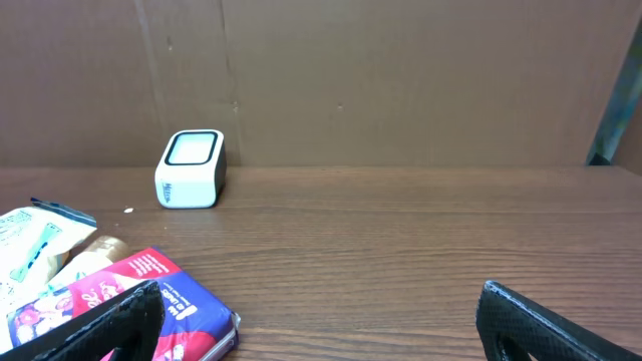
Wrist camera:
If a tool sweeps the white barcode scanner at x=193, y=164 leftward in the camera image, does the white barcode scanner at x=193, y=164 get closer to the packet at x=45, y=229?
Answer:
yes
If the packet at x=45, y=229 and the white barcode scanner at x=193, y=164 got mixed up and traded places, where would the white barcode scanner at x=193, y=164 sit relative to the packet at x=45, y=229 afterward, right or left?
Answer:
left
If pixels are streamed from the bottom row upward, does the white barcode scanner at x=193, y=164 arrive before the packet at x=45, y=229?
Answer:
no
Scanning the photo from top to bottom, do you reach the white barcode scanner at x=193, y=164 before the packet at x=45, y=229?
Answer:
yes
